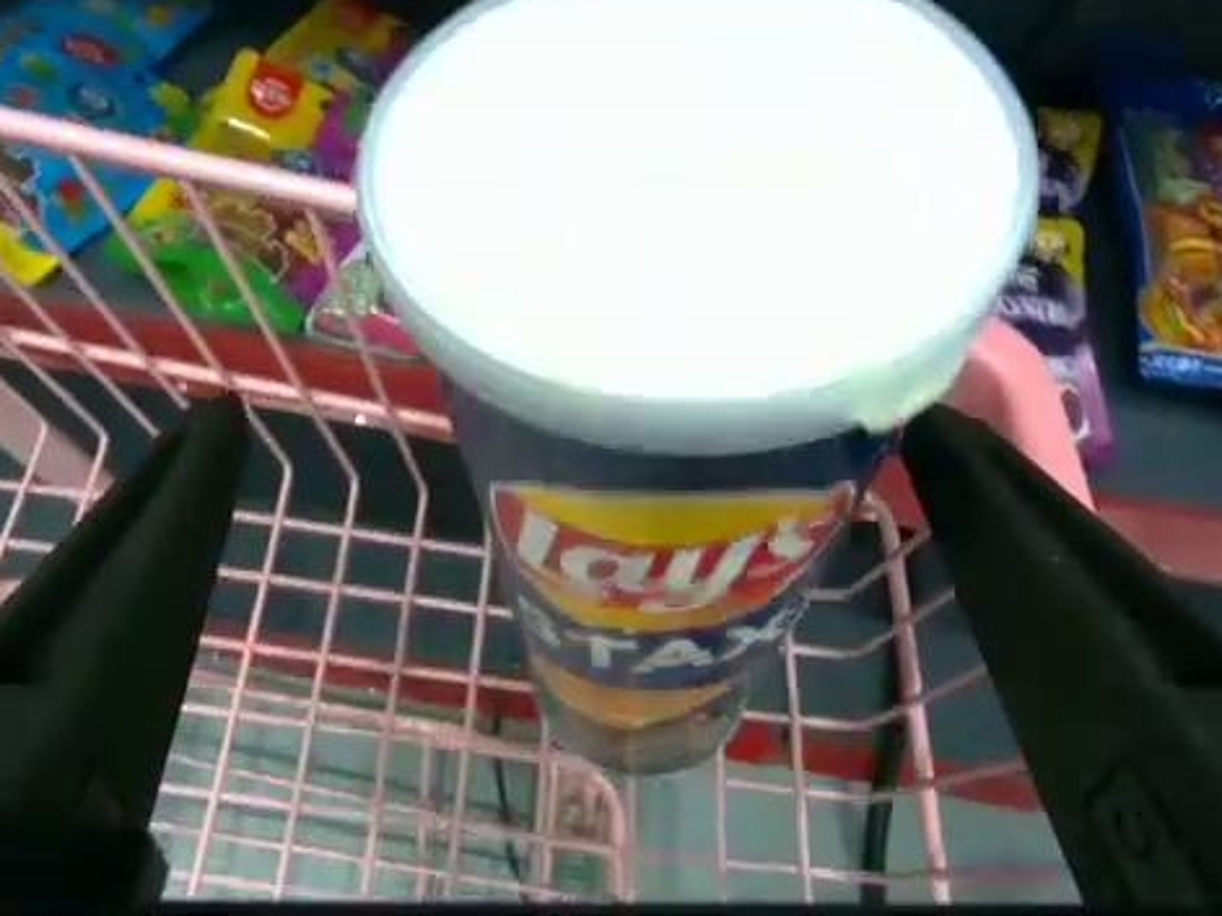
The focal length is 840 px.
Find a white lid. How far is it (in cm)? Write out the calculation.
Location: (701, 175)
Edges: (361, 217), (1033, 217)
Size in the image = 1033 − 361 = 672 px
True size ≈ 7.1 cm
Depth = focal length × true size ÷ size in the image = 840 × 7.1 ÷ 672 = 8.9 cm
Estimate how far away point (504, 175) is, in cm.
9.3
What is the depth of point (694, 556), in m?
0.105
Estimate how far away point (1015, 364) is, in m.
0.180
